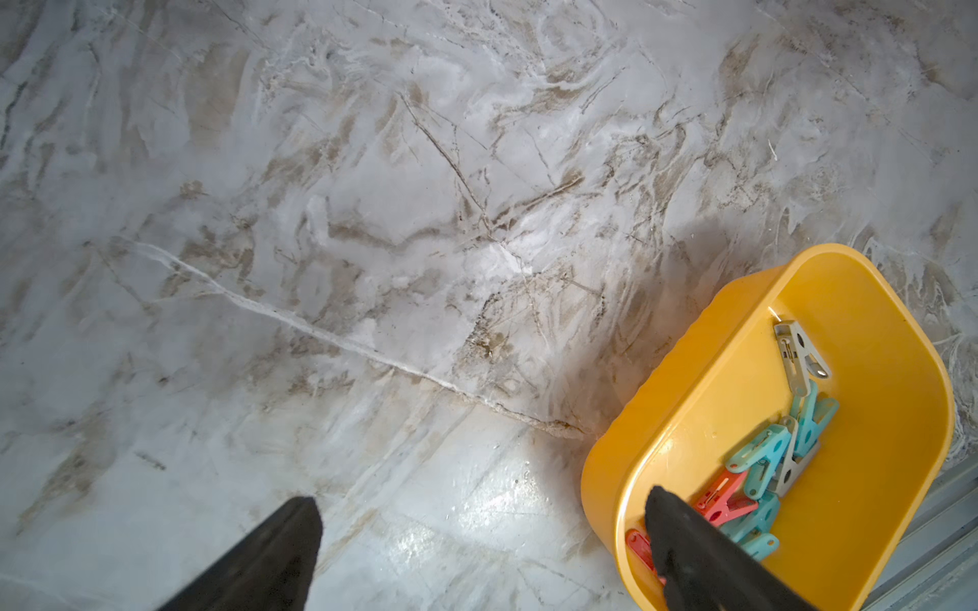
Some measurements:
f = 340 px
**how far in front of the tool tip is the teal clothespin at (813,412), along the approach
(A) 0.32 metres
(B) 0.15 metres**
(B) 0.15 metres

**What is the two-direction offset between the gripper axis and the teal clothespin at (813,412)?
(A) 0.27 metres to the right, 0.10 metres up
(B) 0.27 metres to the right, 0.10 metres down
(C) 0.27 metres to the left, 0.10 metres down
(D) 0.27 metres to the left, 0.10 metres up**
(B) 0.27 metres to the right, 0.10 metres down

